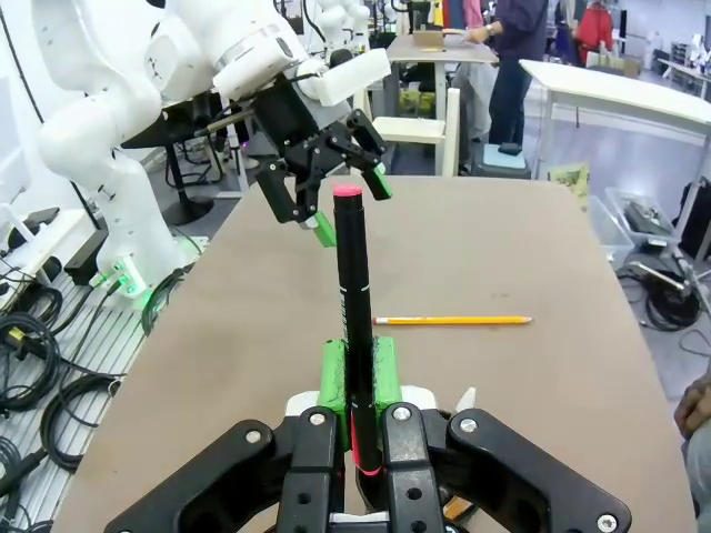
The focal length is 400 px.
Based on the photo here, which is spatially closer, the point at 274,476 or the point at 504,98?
the point at 274,476

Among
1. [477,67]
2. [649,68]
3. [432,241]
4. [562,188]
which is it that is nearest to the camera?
[432,241]

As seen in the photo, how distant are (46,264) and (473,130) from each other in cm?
307.3

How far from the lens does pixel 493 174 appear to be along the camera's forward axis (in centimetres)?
170.0

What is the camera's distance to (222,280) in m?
0.52

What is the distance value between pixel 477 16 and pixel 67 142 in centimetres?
337.6

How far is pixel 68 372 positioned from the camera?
0.56 metres

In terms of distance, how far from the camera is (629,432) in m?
0.30

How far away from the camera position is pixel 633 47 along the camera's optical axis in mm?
4030

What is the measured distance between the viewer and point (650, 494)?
9.82 inches

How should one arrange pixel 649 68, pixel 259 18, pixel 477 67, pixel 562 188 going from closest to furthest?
pixel 259 18, pixel 562 188, pixel 477 67, pixel 649 68

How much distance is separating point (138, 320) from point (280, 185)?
47.5 cm

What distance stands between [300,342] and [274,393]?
0.225ft

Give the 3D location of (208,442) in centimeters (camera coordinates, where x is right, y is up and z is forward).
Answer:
(-13.8, -15.3, 33.5)

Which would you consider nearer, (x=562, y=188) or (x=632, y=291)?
(x=562, y=188)

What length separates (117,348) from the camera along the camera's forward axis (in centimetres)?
60.9

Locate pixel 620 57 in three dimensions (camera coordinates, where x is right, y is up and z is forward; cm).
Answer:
(350.4, 292.1, 396.9)

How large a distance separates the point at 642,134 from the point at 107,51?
15.035 ft

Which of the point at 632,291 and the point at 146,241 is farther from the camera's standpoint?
the point at 632,291

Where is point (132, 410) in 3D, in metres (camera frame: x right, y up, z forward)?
(-0.235, -0.140, 0.362)

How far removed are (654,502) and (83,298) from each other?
0.91 meters

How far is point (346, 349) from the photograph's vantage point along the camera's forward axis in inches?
5.22

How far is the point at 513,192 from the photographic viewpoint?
25.44 inches
